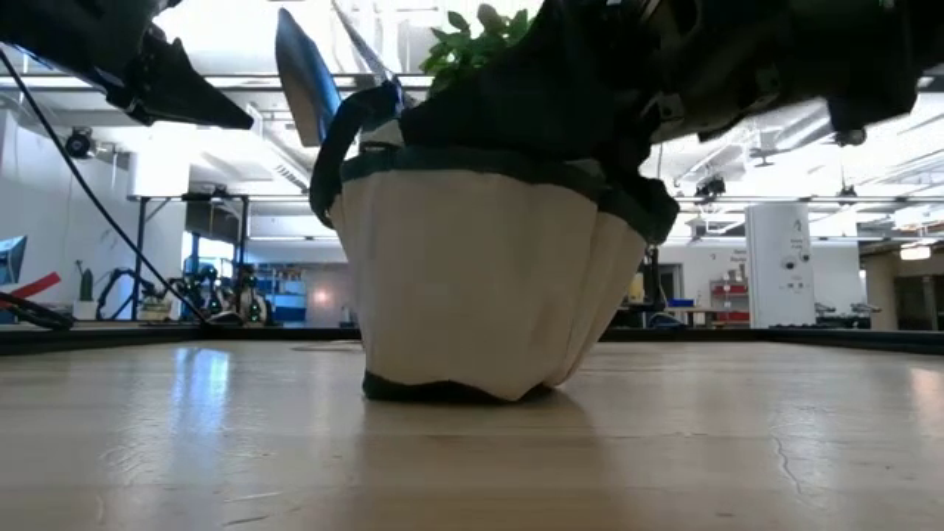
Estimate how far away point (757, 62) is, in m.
0.19
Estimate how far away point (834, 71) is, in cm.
19.8
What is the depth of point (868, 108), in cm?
21.5
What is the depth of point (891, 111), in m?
0.20
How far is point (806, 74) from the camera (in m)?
0.20
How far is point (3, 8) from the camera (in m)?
0.32
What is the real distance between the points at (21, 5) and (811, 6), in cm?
45.6
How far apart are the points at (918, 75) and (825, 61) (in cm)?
5.4
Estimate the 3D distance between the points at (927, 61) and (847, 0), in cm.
7.1
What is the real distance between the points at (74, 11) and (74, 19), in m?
0.006
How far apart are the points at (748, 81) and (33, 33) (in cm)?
43.6
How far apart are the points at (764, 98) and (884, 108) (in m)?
0.06
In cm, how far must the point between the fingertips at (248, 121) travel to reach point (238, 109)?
1.4
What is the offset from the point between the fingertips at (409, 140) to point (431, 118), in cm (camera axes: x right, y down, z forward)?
1.1, -0.5, -1.5
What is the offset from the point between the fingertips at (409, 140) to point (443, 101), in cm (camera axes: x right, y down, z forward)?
1.5, -1.1, -1.6
